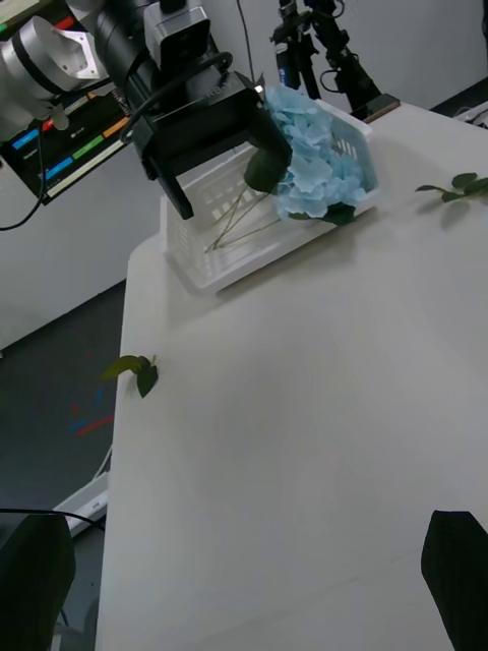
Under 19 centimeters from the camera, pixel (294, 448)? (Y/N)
N
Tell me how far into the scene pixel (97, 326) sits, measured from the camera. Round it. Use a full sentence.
In this image, the depth of pixel (97, 326) is roughly 261 centimeters.
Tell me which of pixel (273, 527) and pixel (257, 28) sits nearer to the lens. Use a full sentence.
When pixel (273, 527) and pixel (257, 28) are compared by distance to the camera, the closer is pixel (273, 527).
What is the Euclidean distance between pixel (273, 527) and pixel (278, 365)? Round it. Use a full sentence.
The segment joining pixel (273, 527) and pixel (278, 365) has a length of 20 centimeters.
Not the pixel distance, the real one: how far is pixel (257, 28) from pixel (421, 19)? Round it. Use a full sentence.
The vector from pixel (257, 28) to pixel (421, 19) has a length of 89 centimeters.
